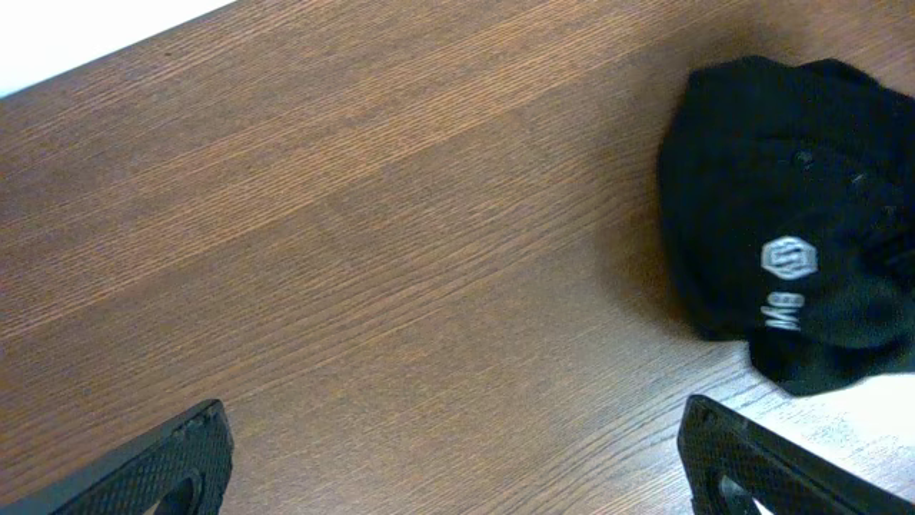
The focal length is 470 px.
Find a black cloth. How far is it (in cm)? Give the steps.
Pixel: (787, 158)
Endpoints: (786, 66), (786, 389)
Apparent size = 389 - 66 = 323 px
Physical size: about 20.3 cm
Distance = focal length * physical size / apparent size = 470 * 20.3 / 323 = 29.5 cm
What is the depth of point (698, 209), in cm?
30.8
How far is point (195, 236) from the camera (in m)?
0.312
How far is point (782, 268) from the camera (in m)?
0.273
